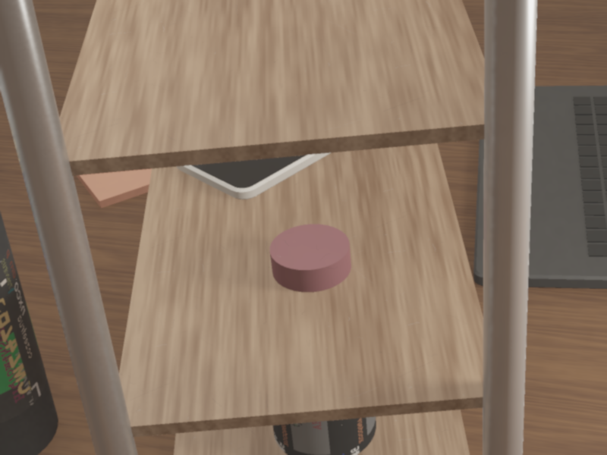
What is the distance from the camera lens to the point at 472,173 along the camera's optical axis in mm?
1008

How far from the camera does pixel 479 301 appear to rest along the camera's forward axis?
0.854 metres

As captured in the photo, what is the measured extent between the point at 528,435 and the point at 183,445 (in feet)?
0.740

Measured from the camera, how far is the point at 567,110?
106.4 cm

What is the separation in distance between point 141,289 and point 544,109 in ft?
1.828

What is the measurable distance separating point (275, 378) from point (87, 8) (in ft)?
3.112

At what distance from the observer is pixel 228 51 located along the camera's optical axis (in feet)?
1.767

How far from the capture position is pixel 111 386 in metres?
0.522

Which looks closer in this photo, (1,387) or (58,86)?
(1,387)

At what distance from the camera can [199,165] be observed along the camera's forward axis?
0.732 meters

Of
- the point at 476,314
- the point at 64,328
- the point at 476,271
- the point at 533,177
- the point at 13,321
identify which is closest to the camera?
the point at 64,328

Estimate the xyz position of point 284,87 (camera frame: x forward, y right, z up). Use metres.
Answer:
(0.501, -0.008, 0.062)

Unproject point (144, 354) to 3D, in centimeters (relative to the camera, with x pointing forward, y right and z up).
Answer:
(59.0, -8.3, -6.7)

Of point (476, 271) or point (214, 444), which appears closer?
point (214, 444)

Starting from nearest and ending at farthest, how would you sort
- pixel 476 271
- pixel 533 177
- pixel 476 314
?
1. pixel 476 314
2. pixel 476 271
3. pixel 533 177

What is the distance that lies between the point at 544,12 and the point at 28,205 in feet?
2.053

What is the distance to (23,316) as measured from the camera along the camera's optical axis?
0.717 m

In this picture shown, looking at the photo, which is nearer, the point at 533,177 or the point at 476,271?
the point at 476,271

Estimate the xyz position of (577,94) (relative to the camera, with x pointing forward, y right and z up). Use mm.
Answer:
(1089, 265, 129)

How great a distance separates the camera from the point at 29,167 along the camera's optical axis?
453 mm

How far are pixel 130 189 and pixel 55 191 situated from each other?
0.564 meters

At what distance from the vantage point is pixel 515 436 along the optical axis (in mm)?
544

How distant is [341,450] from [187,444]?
0.354ft
